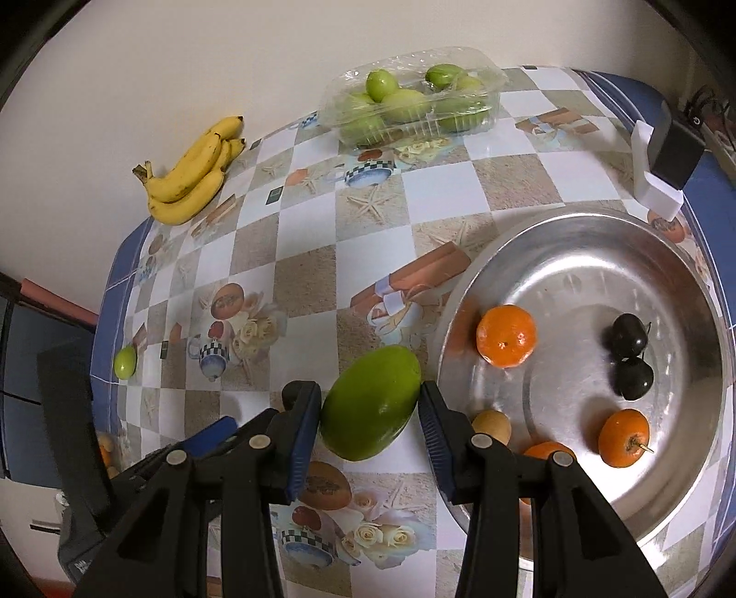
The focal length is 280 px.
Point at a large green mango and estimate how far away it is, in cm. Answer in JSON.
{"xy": [370, 410], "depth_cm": 10.5}
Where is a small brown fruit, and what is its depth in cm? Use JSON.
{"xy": [491, 426], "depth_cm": 14.0}
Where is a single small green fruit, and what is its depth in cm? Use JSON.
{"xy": [125, 362], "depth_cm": 31.0}
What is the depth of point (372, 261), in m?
0.222
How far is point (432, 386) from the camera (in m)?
0.110
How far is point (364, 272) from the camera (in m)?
0.221
